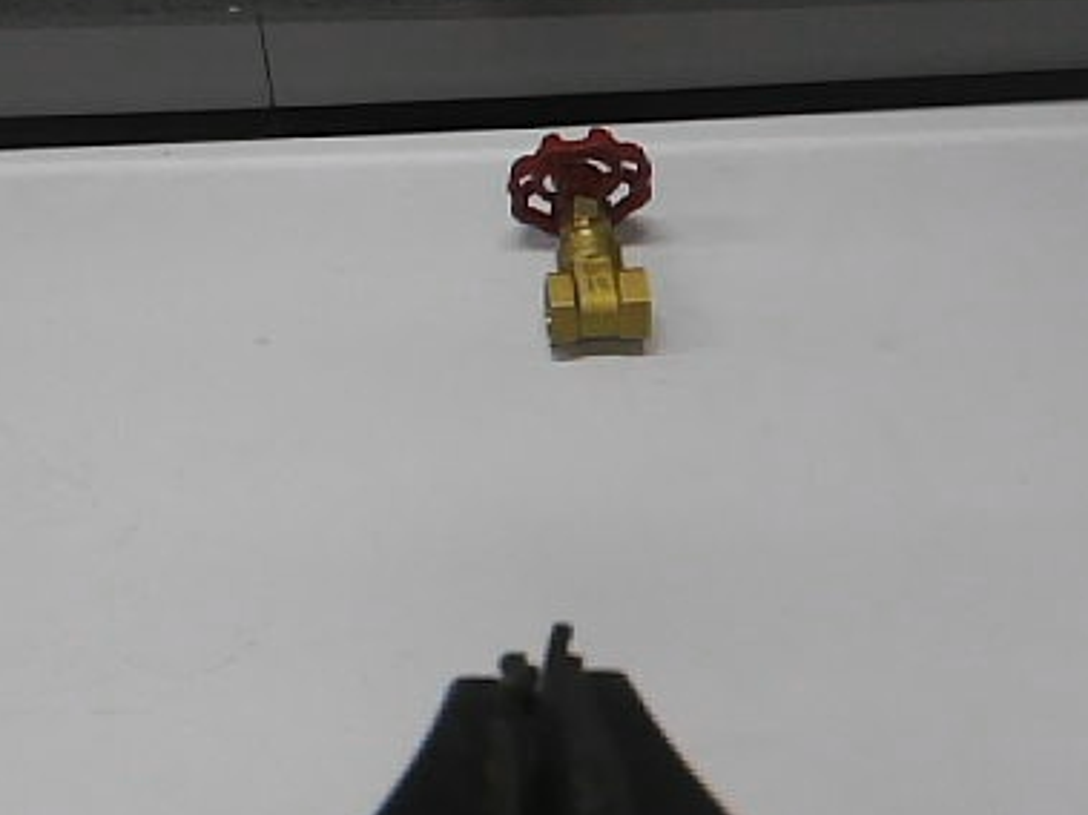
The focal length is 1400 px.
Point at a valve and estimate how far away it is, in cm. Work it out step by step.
Position in the image: (575, 190)
Edges: (578, 139), (586, 343)
Size in the image = √((586 − 578)² + (343 − 139)²) = 204 px
True size ≈ 7.2 cm
Distance = focal length × true size ÷ size in the image = 1400 × 7.2 ÷ 204 = 49.4 cm
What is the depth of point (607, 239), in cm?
47.9
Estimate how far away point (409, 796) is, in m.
0.099
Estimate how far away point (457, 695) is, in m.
0.119
